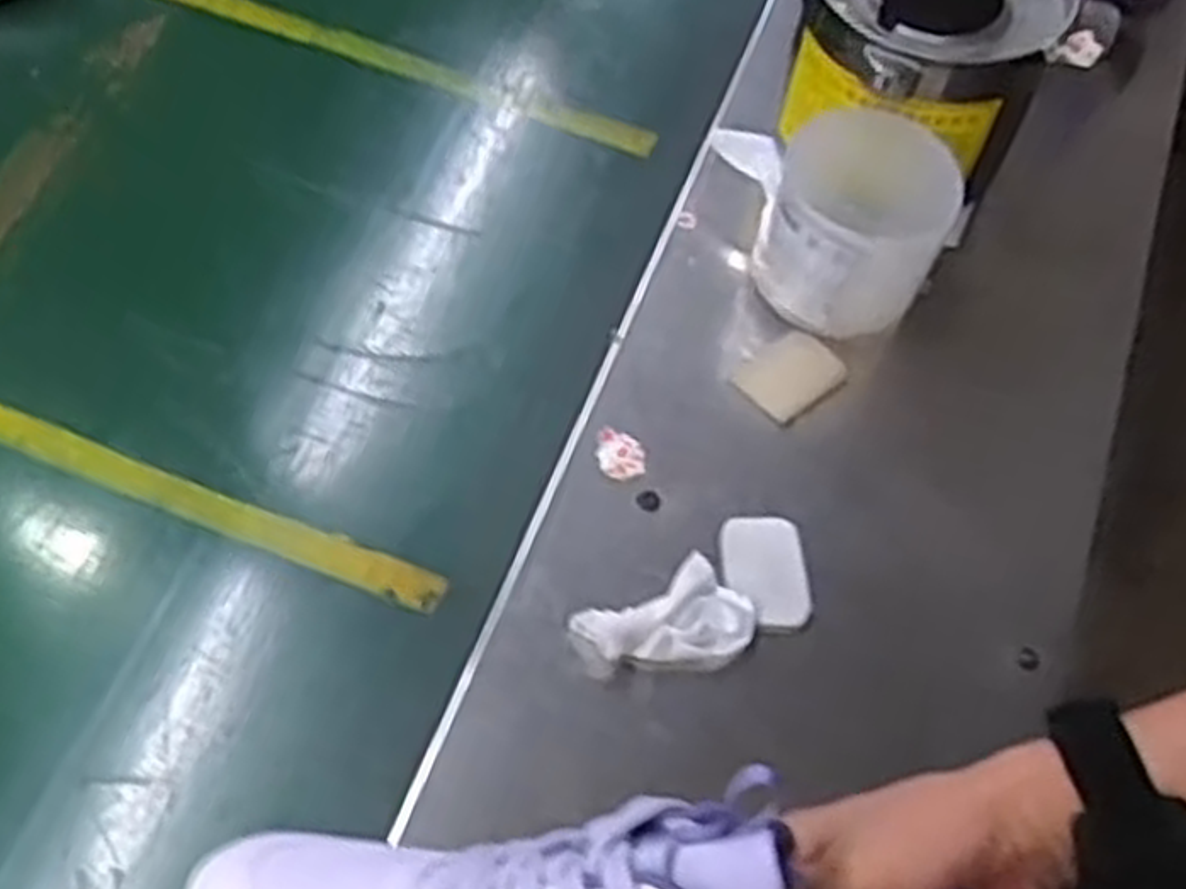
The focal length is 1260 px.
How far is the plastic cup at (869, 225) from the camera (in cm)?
68.4
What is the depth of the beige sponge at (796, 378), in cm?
68.3
